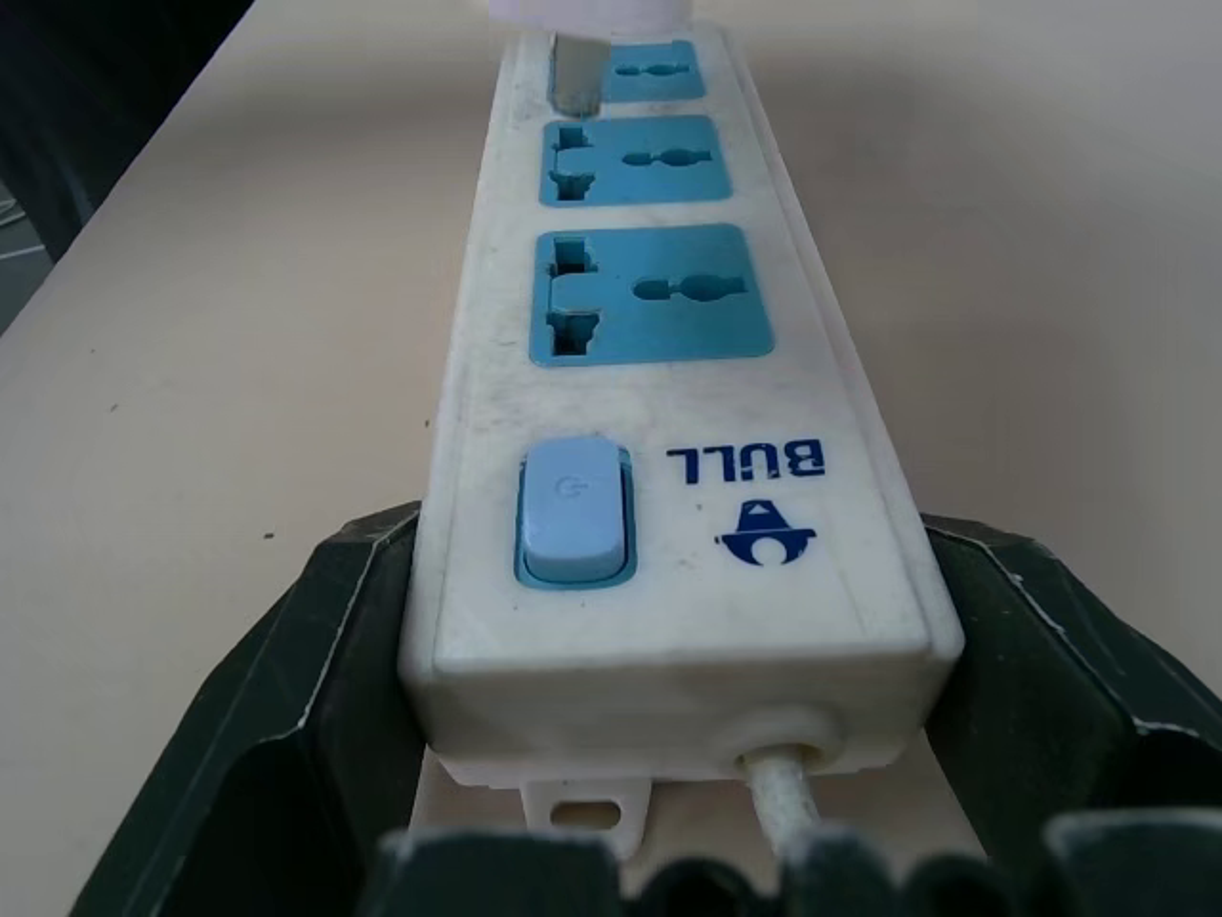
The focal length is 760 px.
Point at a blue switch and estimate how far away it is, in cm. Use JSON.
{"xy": [569, 520], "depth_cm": 7.7}
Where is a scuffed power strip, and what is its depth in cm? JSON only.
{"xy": [676, 577], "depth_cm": 7.5}
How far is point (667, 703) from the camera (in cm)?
7.3
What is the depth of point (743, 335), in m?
0.098
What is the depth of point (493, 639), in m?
0.071
